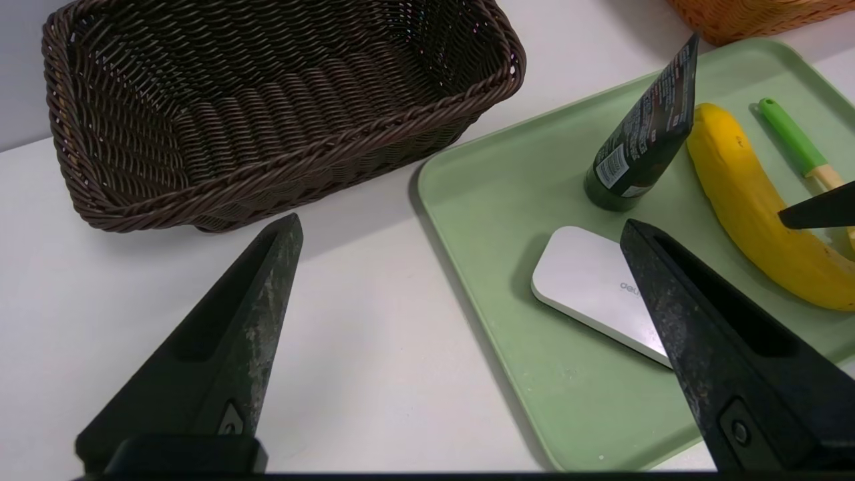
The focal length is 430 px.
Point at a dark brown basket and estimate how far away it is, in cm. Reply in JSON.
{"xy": [268, 101], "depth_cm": 38.4}
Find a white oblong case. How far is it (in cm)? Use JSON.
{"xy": [588, 286], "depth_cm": 29.2}
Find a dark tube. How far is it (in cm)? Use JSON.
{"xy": [641, 141], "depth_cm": 27.1}
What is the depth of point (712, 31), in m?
0.41
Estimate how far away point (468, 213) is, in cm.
34.9
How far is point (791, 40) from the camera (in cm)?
42.1
